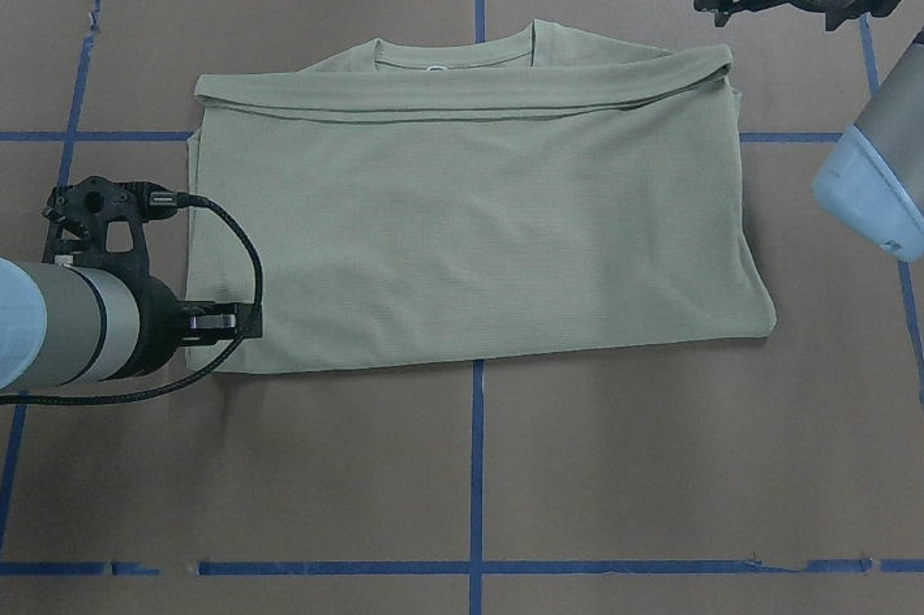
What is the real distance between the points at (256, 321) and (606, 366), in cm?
30.9
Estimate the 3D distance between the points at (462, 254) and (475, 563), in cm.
27.0
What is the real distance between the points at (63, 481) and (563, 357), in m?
0.446
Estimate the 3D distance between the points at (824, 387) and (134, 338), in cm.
57.7
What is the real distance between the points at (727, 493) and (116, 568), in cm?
51.8
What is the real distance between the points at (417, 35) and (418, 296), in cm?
28.6
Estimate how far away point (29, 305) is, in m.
0.487
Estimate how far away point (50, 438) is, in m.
0.791
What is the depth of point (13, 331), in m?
0.474
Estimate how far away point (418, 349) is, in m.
0.808
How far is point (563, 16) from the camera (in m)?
0.954
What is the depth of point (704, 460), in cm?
79.1
